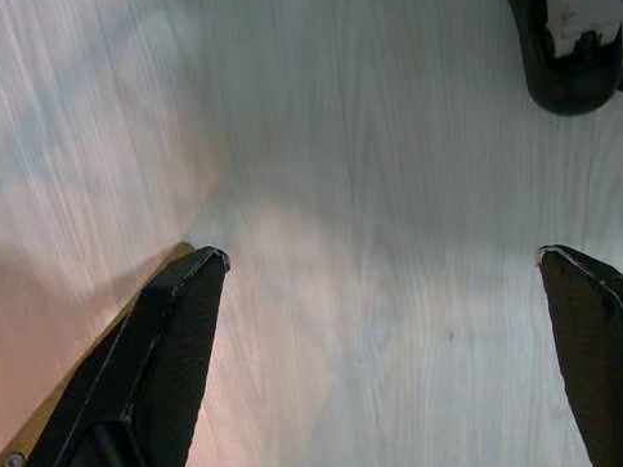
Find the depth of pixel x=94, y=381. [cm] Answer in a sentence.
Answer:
From the viewpoint of this photo, pixel x=94, y=381 is 7.2 centimetres away.
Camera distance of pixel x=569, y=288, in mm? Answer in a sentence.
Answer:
From where the picture was taken, pixel x=569, y=288 is about 94 millimetres away.
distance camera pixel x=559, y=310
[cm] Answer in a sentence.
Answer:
In this image, the depth of pixel x=559, y=310 is roughly 9.9 centimetres.
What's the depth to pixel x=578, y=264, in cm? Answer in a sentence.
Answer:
The depth of pixel x=578, y=264 is 9.2 centimetres.
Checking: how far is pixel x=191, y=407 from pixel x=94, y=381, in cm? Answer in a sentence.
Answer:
A string stretched from pixel x=191, y=407 to pixel x=94, y=381 would measure 2.0 centimetres.
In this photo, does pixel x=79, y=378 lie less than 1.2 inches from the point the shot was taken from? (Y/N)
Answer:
N
